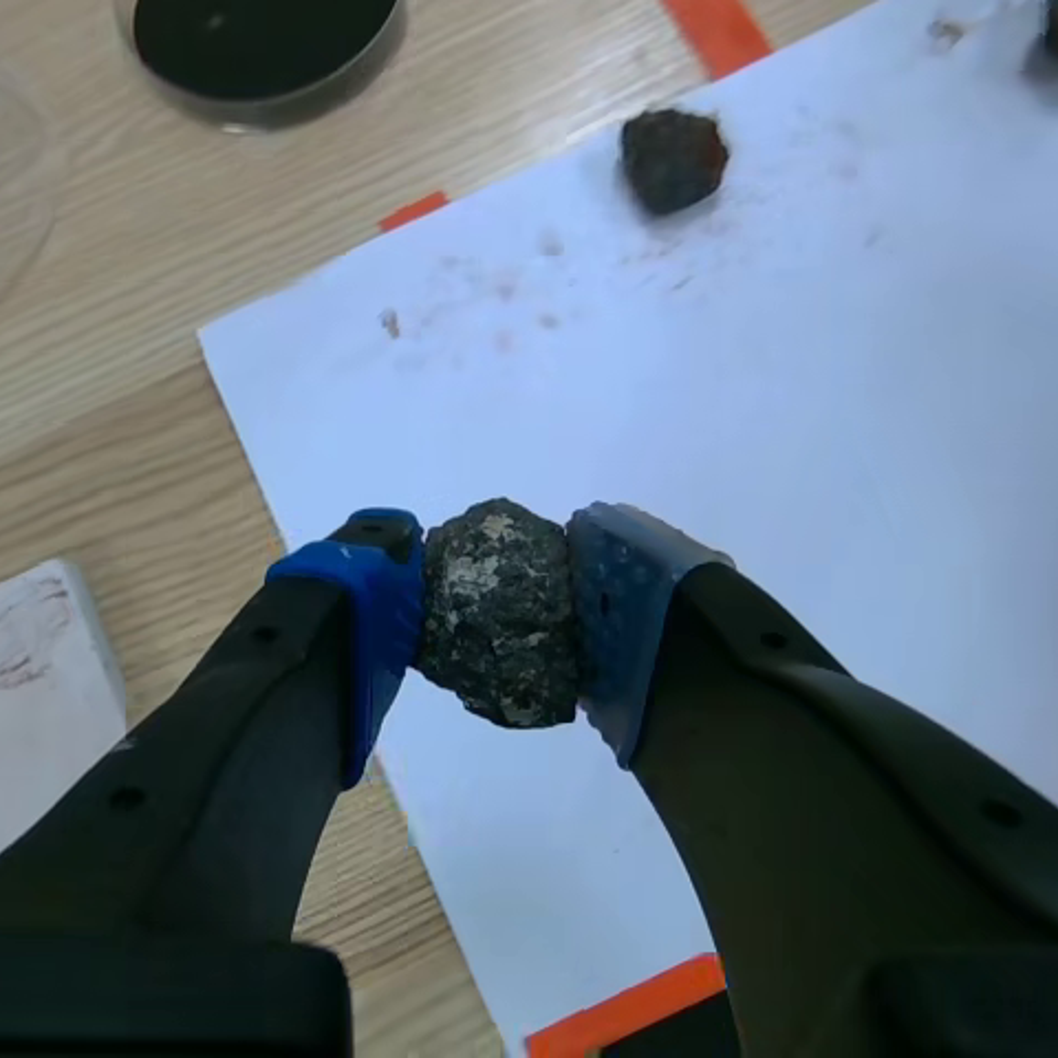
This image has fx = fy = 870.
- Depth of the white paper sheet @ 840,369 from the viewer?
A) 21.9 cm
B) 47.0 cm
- A
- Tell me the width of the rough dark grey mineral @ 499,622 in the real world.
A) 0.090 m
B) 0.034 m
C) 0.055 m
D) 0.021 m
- D
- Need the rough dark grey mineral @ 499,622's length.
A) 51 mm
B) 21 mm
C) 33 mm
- C
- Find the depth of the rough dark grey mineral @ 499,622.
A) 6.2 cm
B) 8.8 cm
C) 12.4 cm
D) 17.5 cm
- C
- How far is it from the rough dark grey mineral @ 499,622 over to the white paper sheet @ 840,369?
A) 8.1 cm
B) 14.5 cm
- B
